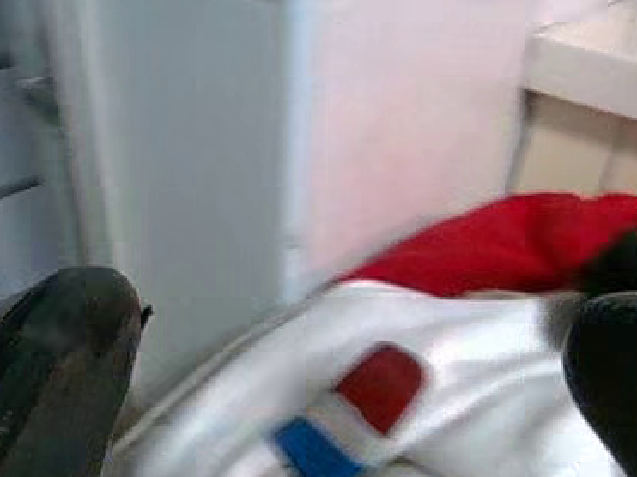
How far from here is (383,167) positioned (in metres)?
0.353

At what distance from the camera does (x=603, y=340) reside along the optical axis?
3.66 inches

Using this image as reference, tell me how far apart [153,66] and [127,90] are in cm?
2.7

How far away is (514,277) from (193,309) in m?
0.182

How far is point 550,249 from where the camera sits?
11.60 inches

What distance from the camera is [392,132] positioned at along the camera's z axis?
0.347 meters

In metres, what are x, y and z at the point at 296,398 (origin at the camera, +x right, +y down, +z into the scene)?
(-0.007, 0.052, 0.222)

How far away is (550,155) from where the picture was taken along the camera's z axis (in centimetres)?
47.4

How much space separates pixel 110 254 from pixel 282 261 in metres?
0.136

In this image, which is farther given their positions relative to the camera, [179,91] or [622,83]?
[622,83]

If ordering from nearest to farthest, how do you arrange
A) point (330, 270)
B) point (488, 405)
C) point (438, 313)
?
point (488, 405)
point (438, 313)
point (330, 270)

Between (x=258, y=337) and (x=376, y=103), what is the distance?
130 millimetres

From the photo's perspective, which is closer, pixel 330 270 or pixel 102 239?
pixel 330 270

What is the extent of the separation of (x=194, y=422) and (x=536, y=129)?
335 mm

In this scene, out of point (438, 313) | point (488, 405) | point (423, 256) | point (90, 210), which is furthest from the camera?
point (90, 210)

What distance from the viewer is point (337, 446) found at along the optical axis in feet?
0.665

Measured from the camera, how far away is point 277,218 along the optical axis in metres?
0.313

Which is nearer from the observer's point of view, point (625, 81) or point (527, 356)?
point (527, 356)

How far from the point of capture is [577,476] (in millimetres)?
165

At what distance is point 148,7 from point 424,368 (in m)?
0.206

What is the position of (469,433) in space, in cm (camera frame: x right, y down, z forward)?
(4.1, 5.3, 18.7)

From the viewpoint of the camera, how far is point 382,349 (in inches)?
8.64

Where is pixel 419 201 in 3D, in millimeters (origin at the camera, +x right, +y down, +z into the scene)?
(58, -21, 402)
